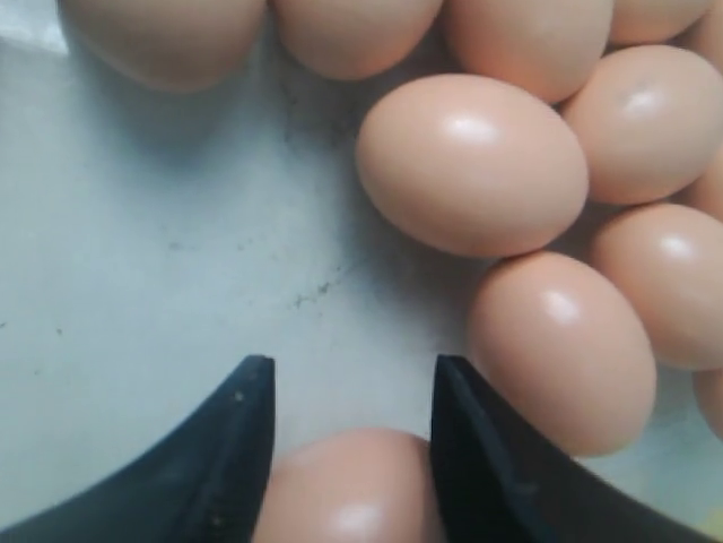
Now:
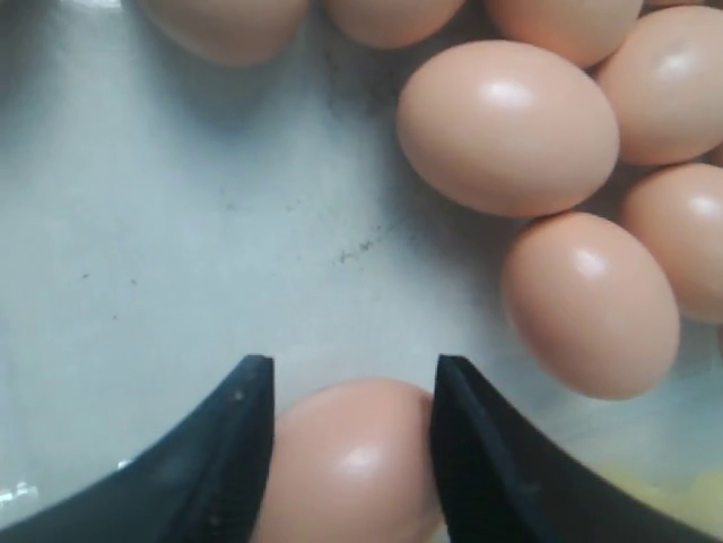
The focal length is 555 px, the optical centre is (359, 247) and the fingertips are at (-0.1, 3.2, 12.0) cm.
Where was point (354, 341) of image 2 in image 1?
[313, 394]
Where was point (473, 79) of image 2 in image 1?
[437, 113]
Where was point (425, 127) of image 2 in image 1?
[386, 161]
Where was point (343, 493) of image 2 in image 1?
out of view
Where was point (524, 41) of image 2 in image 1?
[489, 75]
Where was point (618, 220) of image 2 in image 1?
[589, 261]
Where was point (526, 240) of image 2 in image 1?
[495, 281]
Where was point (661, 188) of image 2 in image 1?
[631, 228]
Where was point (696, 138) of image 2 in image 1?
[666, 178]
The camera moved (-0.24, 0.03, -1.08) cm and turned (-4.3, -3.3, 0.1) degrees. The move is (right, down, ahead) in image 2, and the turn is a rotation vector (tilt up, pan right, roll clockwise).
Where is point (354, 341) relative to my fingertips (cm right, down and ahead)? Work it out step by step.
Same point in image 1: (313, 394)
Lens distortion: small
With the camera's turn undone = (313, 394) rotated by (4.3, 3.3, -0.1) degrees = (346, 350)
Disparity in y = 350 − 341 = 9 px, too small to triangulate
Depth by eye ≈ 16.3 cm
Right of the camera = (x − centre x) × depth ÷ focal length = (354 − 359) × 16.3 ÷ 555 = -0.1 cm
Down from the camera = (y − centre y) × depth ÷ focal length = (341 − 247) × 16.3 ÷ 555 = 2.8 cm
From the fingertips = (right, down, depth) − fingertips = (-0.1, 2.8, 16.3) − (-0.1, 3.2, 12.0) = (0.0, -0.4, 4.3) cm
Between the fingers? no
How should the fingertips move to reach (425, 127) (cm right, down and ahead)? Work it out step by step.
Same point in image 1: (386, 161)
Lens distortion: small
With the camera's turn undone = (386, 161) rotated by (4.3, 3.3, -0.1) degrees = (419, 117)
Disparity in y = 117 − 127 = -10 px
Pixels from centre = 117 − 247 = -130 px
Depth = (focal length × move down − pixels from centre × move ahead) ÷ disparity = (555 × 0.03 − (-130) × (-1.08)) ÷ (-10) = (16.65 − 140.4) ÷ (-10) = -123.75 ÷ (-10) = 12.4 cm
Right of the camera = (x − centre x) × depth ÷ focal length = (425 − 359) × 12.4 ÷ 555 = 1.5 cm
Down from the camera = (y − centre y) × depth ÷ focal length = (127 − 247) × 12.4 ÷ 555 = -2.7 cm
From the fingertips = (right, down, depth) − fingertips = (1.5, -2.7, 12.4) − (-0.1, 3.2, 12.0) = (1.6, -5.9, 0.4) cm
Between the fingers? no
